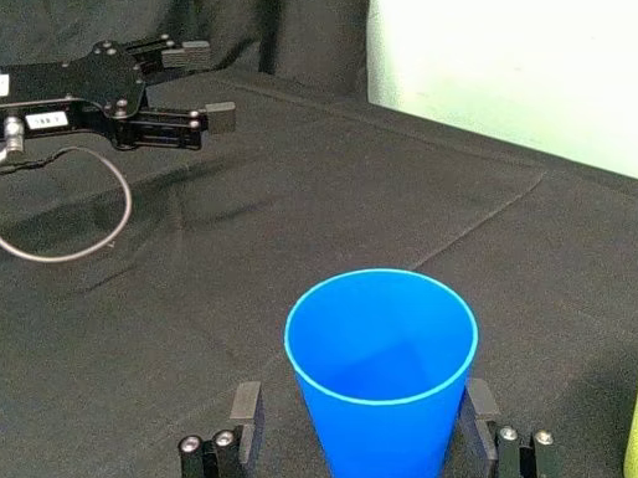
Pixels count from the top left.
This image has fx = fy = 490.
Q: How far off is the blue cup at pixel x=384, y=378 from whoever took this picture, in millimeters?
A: It's roughly 209 millimeters from the lens.
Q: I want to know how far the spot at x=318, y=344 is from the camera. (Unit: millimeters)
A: It's roughly 189 millimeters from the lens.
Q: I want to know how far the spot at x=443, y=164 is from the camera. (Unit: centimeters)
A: Depth: 44.7 centimeters.
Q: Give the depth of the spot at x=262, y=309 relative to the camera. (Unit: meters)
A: 0.300 meters from the camera.
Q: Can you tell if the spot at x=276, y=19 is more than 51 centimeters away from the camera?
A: yes
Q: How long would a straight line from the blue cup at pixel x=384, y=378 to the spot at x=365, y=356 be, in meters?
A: 0.014 meters
